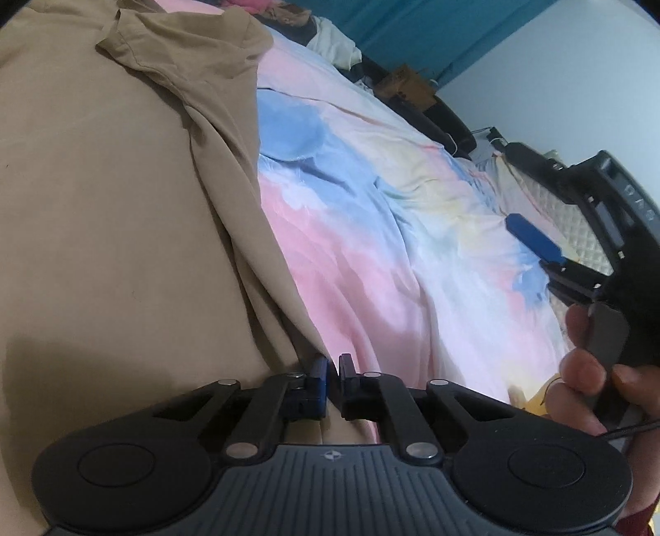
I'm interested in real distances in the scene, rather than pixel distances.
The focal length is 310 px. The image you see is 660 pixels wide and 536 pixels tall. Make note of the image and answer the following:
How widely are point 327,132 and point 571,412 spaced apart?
411mm

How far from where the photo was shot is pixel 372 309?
0.826 ft

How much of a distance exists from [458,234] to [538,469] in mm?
545

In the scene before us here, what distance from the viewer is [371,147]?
488mm

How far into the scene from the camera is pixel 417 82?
1.41 metres

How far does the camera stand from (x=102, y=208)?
0.428ft

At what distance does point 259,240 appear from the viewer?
168 mm

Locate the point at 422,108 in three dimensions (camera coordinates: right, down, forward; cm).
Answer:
(52.5, -104.9, 153.2)

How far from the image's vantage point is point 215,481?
0.05 metres

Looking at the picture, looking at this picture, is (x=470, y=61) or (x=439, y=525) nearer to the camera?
(x=439, y=525)

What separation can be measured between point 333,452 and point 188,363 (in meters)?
0.10

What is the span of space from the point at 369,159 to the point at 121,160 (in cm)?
37.6

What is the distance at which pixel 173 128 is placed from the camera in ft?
0.62

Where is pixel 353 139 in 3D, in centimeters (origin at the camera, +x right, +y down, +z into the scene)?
(3.2, -23.2, 44.6)

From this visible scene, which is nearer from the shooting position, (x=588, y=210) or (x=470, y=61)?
(x=588, y=210)

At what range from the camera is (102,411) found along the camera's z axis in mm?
94

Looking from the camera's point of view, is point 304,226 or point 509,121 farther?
point 509,121
